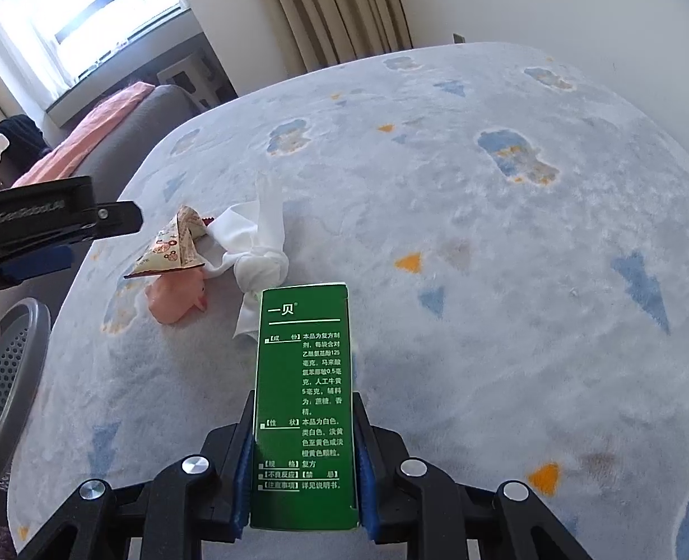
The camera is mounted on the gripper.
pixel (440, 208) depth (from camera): 22cm
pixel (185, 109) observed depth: 98cm
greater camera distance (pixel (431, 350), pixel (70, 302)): pixel (70, 302)
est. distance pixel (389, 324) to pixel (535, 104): 30cm
